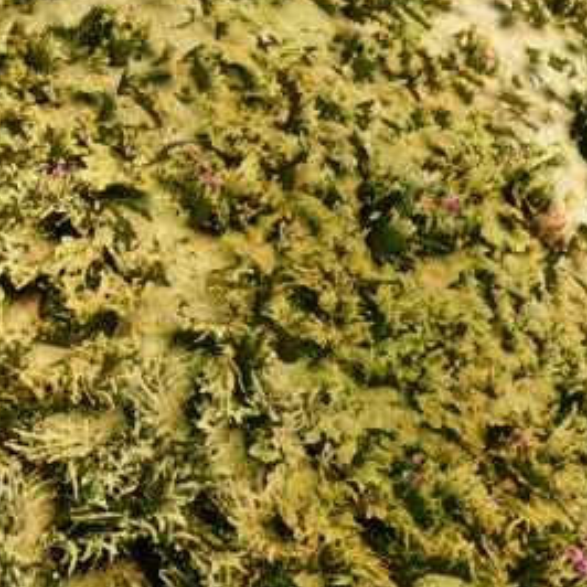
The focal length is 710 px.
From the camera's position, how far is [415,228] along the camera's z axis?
3.98 metres

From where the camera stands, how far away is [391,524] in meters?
2.87

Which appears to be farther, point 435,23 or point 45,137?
point 435,23

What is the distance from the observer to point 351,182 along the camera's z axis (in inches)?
168

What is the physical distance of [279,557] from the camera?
8.78 ft

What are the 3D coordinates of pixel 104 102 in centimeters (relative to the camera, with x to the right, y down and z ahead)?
(-103, -104, 375)

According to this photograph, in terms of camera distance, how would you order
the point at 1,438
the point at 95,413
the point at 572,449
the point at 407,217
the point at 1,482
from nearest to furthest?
the point at 1,482, the point at 1,438, the point at 95,413, the point at 572,449, the point at 407,217

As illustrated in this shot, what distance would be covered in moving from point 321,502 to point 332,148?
2250 mm

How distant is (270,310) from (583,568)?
175 cm

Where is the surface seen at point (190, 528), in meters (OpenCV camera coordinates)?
(-0.39, 0.87, 2.62)

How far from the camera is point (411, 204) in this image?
4.06 m

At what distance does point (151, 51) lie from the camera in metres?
4.10

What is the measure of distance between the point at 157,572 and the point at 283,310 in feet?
4.23

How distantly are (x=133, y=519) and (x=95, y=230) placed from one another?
1377 mm

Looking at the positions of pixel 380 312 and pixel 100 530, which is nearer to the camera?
pixel 100 530

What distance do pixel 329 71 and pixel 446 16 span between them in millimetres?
1863

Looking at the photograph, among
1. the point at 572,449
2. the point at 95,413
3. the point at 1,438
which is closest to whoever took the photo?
the point at 1,438

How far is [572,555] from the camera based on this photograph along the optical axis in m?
3.14

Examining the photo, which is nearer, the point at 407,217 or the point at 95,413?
the point at 95,413

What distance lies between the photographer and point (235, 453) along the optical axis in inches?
113

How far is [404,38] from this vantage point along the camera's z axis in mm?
5552

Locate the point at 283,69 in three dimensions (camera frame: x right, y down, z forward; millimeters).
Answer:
(-78, -1447, 4542)

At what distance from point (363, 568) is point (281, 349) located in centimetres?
97
